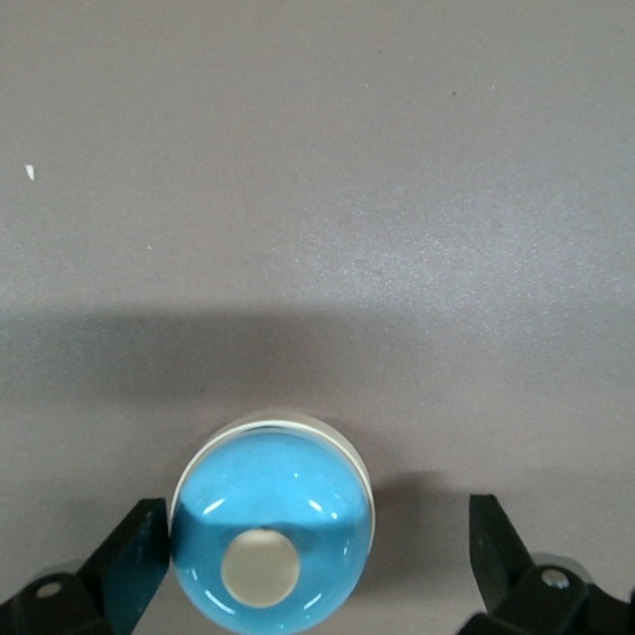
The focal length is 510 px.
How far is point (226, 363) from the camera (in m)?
0.168
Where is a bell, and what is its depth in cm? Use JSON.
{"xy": [273, 535], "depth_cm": 13.0}
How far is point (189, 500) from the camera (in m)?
0.138
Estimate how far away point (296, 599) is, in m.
0.133
